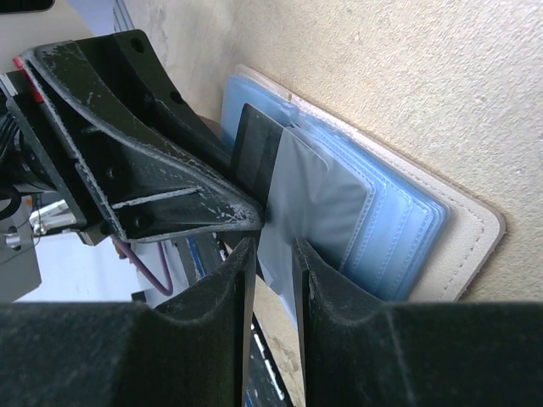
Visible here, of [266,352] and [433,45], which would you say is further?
[266,352]

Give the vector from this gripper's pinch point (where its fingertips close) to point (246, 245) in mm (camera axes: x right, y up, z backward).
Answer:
(-11, 1, 21)

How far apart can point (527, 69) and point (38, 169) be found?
22.7cm

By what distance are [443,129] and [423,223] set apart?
0.089ft

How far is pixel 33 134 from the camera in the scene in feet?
0.510

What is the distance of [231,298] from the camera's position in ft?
0.268

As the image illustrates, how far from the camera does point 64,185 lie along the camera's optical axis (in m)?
0.168

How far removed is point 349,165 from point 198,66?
187 millimetres

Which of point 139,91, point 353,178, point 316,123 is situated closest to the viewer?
point 353,178

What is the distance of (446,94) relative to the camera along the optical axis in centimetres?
9.1

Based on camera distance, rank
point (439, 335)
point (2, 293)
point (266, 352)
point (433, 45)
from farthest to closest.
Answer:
point (2, 293) → point (266, 352) → point (433, 45) → point (439, 335)

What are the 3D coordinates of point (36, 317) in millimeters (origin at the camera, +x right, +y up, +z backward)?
(-25, -11, -33)

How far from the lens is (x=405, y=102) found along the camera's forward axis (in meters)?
0.103

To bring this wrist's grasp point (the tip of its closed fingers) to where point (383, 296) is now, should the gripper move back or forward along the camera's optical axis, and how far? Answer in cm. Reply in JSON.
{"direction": "back", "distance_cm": 3.8}

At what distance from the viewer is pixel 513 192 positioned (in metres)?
0.080

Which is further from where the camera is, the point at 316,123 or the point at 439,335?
the point at 316,123

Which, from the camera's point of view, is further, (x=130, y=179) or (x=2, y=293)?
(x=2, y=293)

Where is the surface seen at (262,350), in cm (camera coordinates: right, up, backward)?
(-1.0, -9.7, -22.6)

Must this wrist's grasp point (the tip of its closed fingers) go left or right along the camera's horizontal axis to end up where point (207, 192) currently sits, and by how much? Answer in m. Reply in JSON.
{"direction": "left", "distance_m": 0.032}

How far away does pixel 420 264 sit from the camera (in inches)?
3.93

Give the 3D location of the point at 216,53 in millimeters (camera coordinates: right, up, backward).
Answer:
(-41, 104, -223)

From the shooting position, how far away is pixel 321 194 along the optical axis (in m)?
0.132

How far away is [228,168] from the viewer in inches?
6.70

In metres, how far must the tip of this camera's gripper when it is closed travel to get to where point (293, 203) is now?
0.020

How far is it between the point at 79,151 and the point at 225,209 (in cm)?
7.4

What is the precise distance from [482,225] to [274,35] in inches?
4.99
